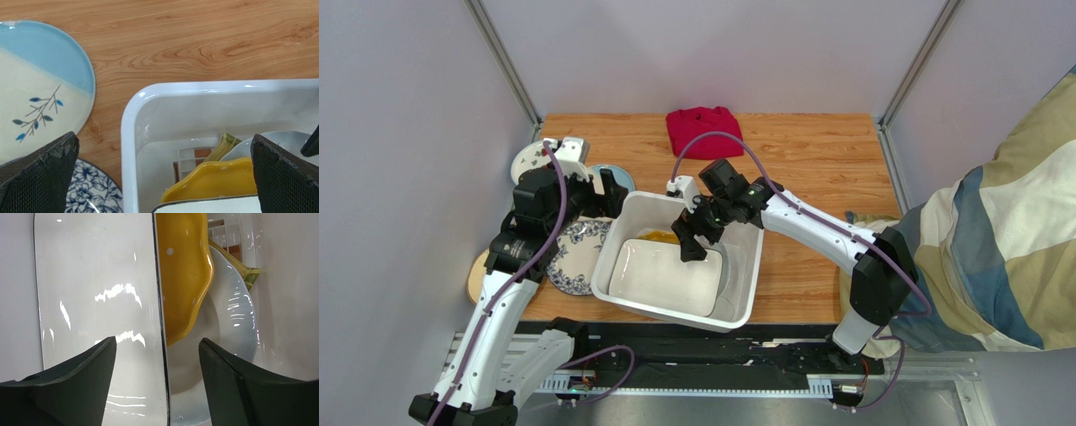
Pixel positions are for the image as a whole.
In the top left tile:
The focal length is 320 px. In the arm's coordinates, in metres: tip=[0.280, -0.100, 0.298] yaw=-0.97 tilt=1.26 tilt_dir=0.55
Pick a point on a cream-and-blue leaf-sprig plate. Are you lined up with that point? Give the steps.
Cream-and-blue leaf-sprig plate: pixel (11, 89)
Going straight down, the gripper lands at: (131, 196)
Error right in the image ~ -0.170 m
Error up in the image ~ 0.136 m
Image right, in the arm's axes = (cos(yaw), sin(yaw)) = (cos(-0.97), sin(-0.97)) = (0.565, -0.825)
Image up, in the arm's axes = (-sin(yaw), cos(yaw)) = (0.825, 0.565)
Move = error right * image right + error up * image up = -0.170 * (0.565, -0.825) + 0.136 * (0.825, 0.565) = (0.016, 0.217) m
New position = tip + move = (0.280, -0.100) + (0.016, 0.217) = (0.296, 0.117) m
Distance to move = sqrt(0.016**2 + 0.217**2) = 0.218 m
Lined up (within 0.02 m)? 0.218 >= 0.02, so no
